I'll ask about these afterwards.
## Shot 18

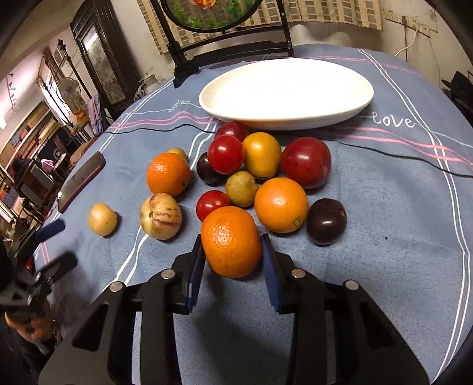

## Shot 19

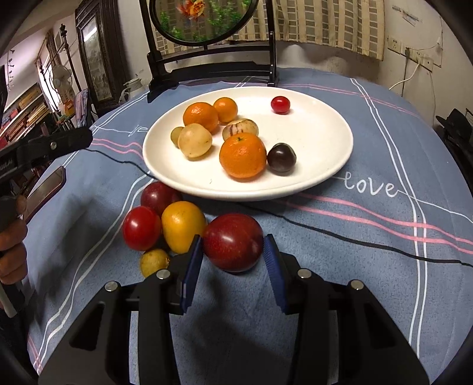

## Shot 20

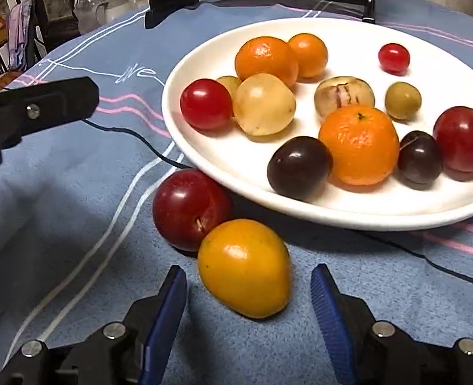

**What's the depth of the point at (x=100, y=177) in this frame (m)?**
about 0.191m

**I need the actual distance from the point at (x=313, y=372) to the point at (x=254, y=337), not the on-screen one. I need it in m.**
about 0.029m

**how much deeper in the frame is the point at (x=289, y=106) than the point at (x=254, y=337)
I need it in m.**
about 0.052m

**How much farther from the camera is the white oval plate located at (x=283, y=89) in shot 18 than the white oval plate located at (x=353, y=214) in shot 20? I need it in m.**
0.143m

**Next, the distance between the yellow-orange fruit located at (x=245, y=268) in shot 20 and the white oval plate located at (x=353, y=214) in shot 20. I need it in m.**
about 0.045m

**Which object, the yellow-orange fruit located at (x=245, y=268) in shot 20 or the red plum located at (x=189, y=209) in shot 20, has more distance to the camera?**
the red plum

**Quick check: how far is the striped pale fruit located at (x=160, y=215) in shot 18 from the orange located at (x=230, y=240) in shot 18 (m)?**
about 0.071m

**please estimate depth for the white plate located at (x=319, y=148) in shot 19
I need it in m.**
about 0.189m

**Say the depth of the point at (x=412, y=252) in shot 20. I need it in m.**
about 0.129m

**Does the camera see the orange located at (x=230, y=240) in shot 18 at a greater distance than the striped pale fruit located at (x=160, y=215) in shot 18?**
no

